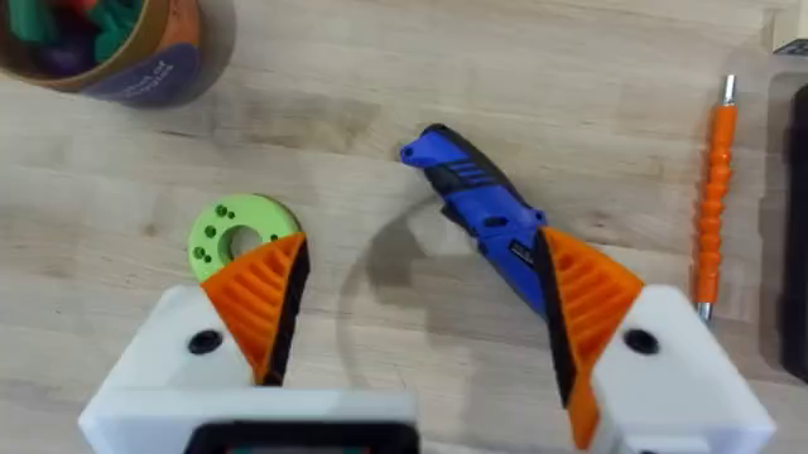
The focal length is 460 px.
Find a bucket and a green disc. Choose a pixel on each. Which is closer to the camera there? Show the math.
Bucket: pixel (144, 76), depth ≈ 33.4 cm
Green disc: pixel (254, 212), depth ≈ 37.2 cm
Depths: 33.4 < 37.2
Closer: bucket
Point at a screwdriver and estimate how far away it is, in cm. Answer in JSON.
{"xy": [720, 172], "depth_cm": 36.2}
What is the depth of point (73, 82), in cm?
29.9
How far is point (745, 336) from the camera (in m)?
0.372
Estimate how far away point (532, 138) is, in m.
0.383
